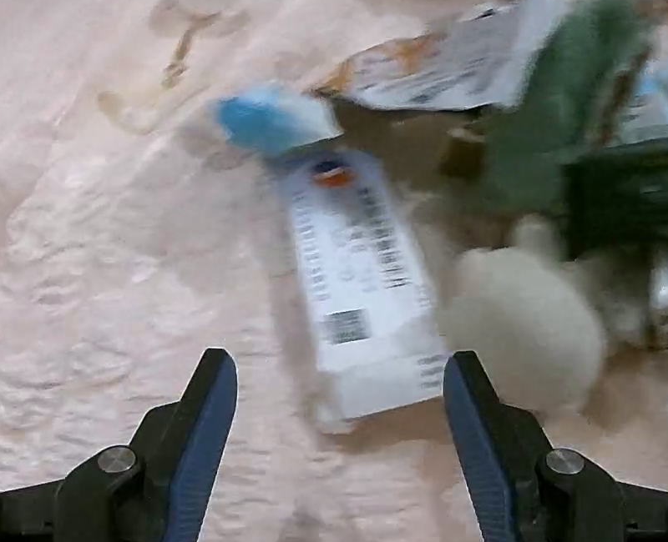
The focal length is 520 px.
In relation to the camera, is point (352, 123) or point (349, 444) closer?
point (349, 444)

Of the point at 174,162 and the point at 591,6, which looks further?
the point at 174,162

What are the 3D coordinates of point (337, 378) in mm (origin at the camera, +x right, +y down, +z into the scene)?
(1, 35, 164)

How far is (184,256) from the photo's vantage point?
0.21 meters

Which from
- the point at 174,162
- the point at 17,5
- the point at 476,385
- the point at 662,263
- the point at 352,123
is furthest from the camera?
the point at 17,5

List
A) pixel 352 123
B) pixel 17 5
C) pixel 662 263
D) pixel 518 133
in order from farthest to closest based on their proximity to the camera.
pixel 17 5
pixel 352 123
pixel 518 133
pixel 662 263

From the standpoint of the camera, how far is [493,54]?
18.6cm

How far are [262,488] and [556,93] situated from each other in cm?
18.1

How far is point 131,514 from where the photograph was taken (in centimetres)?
7.1

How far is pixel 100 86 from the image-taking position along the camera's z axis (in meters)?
0.26

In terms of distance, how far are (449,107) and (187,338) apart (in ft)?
0.43

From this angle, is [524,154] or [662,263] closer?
[662,263]

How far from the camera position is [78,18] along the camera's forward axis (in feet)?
0.96

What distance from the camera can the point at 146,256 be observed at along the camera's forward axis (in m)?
0.20

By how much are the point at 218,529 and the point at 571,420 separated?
133 millimetres

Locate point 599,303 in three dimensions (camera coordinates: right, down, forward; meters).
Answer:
(0.100, 0.013, 0.176)

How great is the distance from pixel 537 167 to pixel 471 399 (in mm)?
123

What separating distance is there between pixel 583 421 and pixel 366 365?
0.09 metres

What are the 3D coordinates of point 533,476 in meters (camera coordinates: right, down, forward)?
(0.033, 0.034, 0.076)

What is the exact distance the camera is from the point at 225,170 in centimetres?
23.7

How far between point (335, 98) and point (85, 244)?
0.13 metres

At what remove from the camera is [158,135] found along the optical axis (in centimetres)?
23.7

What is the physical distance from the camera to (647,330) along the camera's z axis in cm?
17.4
